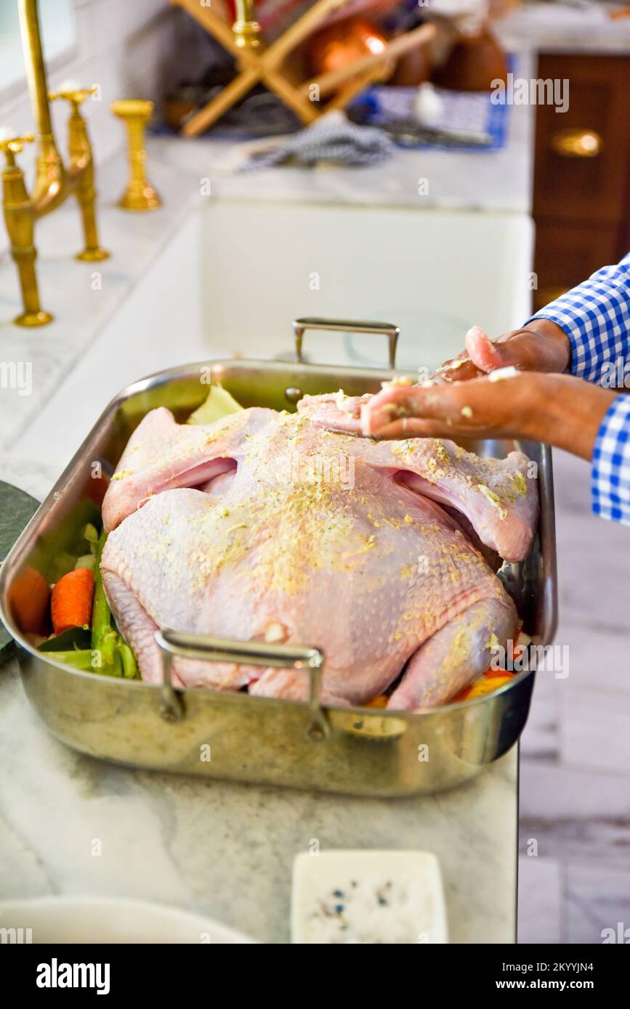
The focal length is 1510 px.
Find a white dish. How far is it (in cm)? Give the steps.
Pixel: (368, 897)
Endpoints: (293, 897), (442, 899)
Size in the image = √((442 − 293)² + (899 − 897)²) = 149 px
Physical size ≈ 10.8 cm
Depth = focal length × physical size ÷ size in the image = 1510 × 10.8 ÷ 149 = 109.4 cm
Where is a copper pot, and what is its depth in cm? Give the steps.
Pixel: (344, 44)
Endpoints: (309, 59), (378, 30)
Size in the image = √((378 − 309)² + (59 − 30)²) = 75 px
Physical size ≈ 11.3 cm
Depth = focal length × physical size ÷ size in the image = 1510 × 11.3 ÷ 75 = 227.5 cm
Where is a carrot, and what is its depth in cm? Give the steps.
Pixel: (30, 600)
Endpoints: (26, 567), (34, 633)
Size in the image = √((34 − 26)² + (633 − 567)²) = 66 px
Physical size ≈ 5.6 cm
Depth = focal length × physical size ÷ size in the image = 1510 × 5.6 ÷ 66 = 128.1 cm
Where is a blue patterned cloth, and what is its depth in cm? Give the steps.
Pixel: (326, 145)
Endpoints: (243, 165), (389, 137)
Size in the image = √((389 − 243)² + (165 − 137)²) = 149 px
Physical size ≈ 21.0 cm
Depth = focal length × physical size ÷ size in the image = 1510 × 21.0 ÷ 149 = 212.8 cm
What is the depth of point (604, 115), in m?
2.926
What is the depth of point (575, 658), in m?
2.212
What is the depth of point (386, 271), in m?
2.088
